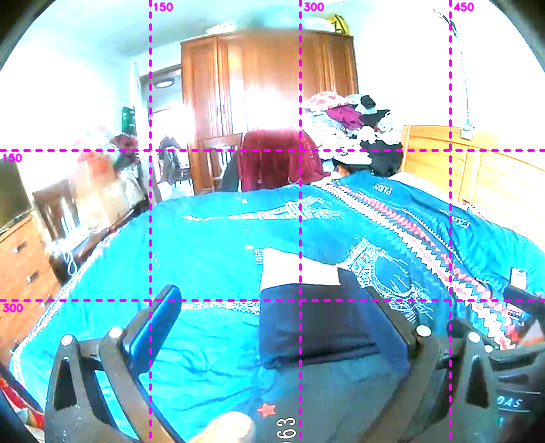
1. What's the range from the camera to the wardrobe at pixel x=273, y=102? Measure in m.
1.941 meters
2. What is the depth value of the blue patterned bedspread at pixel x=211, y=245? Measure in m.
0.771 meters
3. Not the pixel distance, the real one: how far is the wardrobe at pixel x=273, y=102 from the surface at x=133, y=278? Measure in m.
2.079 meters
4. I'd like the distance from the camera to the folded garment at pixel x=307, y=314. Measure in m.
0.427 meters
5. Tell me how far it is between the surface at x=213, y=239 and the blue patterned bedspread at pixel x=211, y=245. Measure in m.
0.049 meters
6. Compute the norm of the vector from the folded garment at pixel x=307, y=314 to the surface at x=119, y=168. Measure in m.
2.282 meters
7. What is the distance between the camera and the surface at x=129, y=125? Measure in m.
2.052 meters
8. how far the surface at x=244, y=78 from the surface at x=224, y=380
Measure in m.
2.397 meters
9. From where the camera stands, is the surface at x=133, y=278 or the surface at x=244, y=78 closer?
The surface at x=133, y=278
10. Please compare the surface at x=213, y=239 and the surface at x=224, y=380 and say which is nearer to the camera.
The surface at x=224, y=380
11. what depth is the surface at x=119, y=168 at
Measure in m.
1.730 meters
